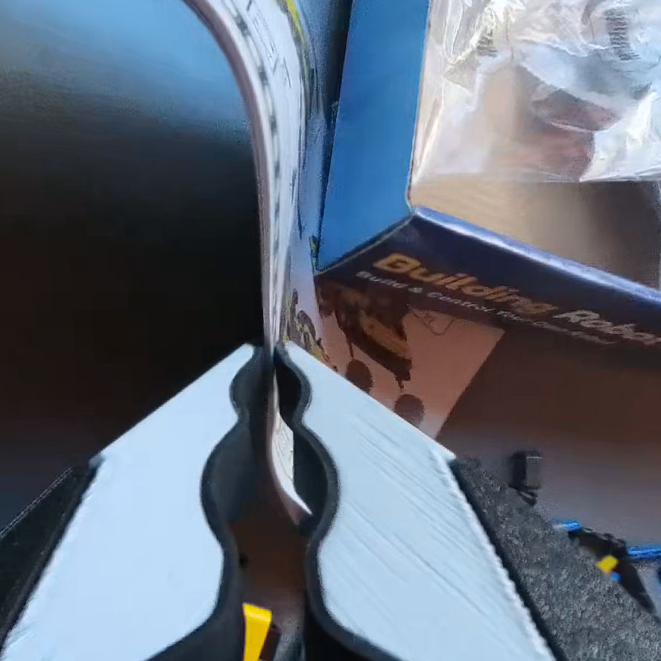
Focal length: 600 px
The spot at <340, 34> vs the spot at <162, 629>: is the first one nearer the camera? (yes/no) no
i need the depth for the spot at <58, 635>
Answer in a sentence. The distance from the camera to the spot at <58, 635> comes out to 2.4 inches.
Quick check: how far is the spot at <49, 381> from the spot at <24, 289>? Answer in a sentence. Between the spot at <49, 381> and the spot at <24, 289>, the distance is 1.2 inches.
